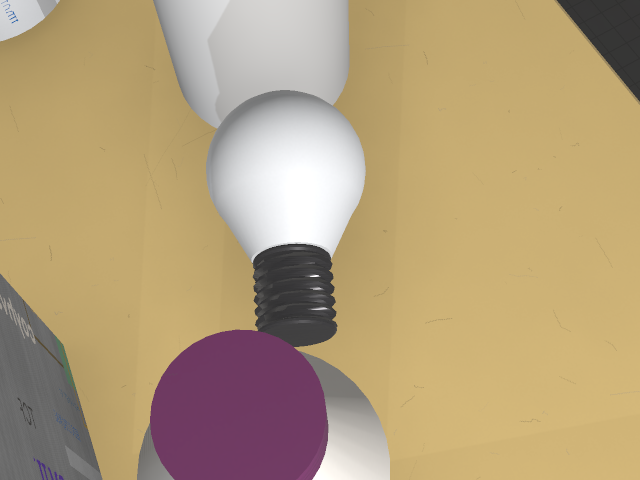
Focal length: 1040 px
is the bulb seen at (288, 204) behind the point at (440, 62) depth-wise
nope

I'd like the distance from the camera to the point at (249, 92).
Close to 351 mm.

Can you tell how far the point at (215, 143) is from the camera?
Somewhere near 333 mm.

